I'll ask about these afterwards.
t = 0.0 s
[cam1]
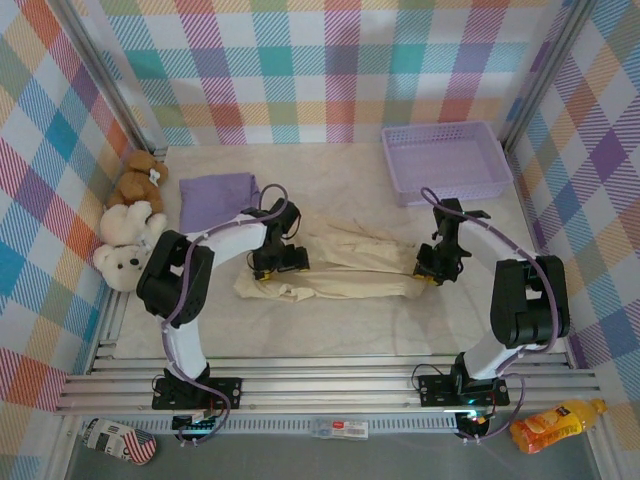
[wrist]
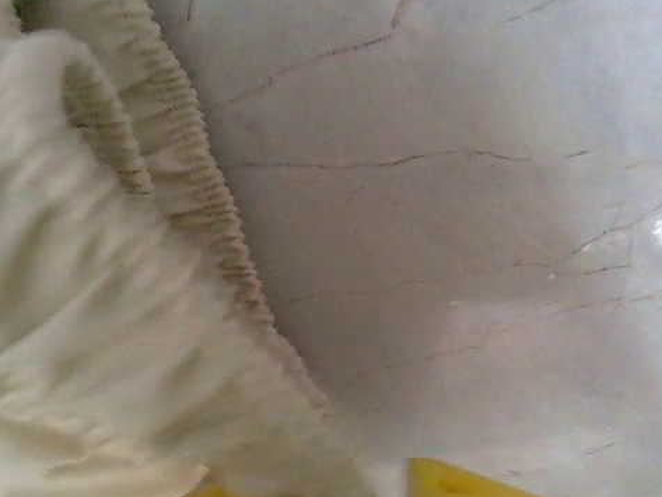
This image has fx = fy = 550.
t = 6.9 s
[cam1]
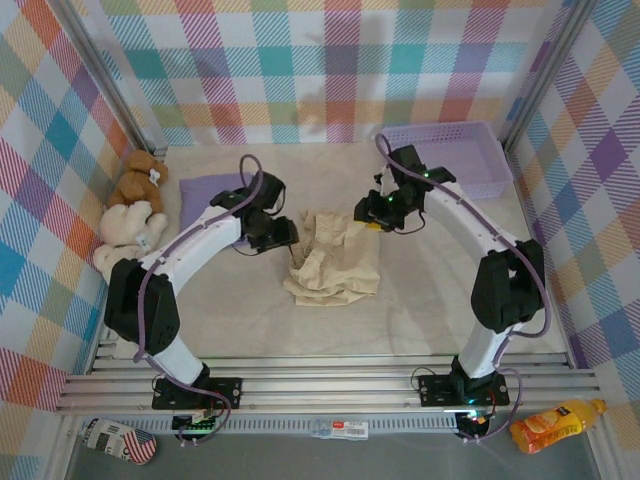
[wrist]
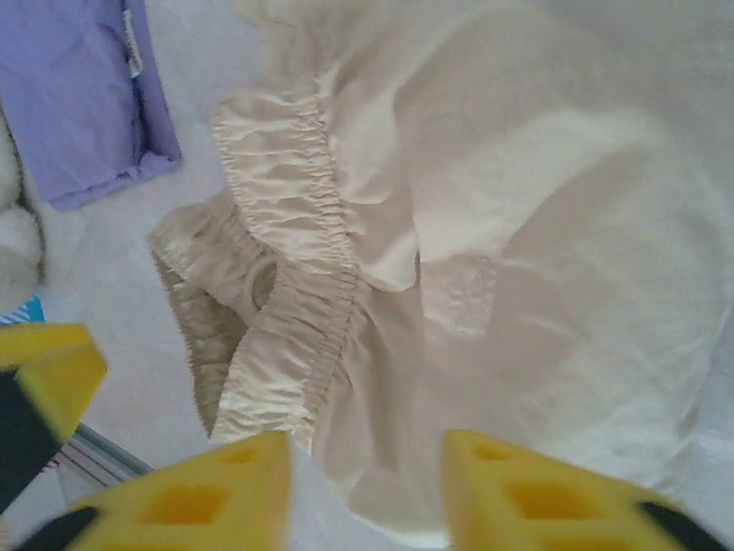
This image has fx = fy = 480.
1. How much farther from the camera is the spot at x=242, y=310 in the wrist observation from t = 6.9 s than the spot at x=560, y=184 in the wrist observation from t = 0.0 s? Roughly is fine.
179 mm.
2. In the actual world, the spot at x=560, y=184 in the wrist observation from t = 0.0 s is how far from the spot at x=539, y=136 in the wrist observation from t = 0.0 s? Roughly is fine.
9 mm.
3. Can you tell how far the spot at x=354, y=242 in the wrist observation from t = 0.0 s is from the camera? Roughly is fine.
109 mm.
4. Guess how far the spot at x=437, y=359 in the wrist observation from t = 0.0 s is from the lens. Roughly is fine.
117 mm.
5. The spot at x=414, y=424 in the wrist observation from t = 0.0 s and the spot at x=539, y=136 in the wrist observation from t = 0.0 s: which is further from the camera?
The spot at x=414, y=424 in the wrist observation from t = 0.0 s.
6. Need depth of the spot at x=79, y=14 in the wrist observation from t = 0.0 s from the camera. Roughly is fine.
87 mm.
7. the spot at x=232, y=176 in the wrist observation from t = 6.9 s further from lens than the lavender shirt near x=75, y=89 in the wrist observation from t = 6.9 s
No.
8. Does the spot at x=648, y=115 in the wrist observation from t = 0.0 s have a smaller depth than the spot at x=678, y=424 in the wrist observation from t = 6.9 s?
Yes.
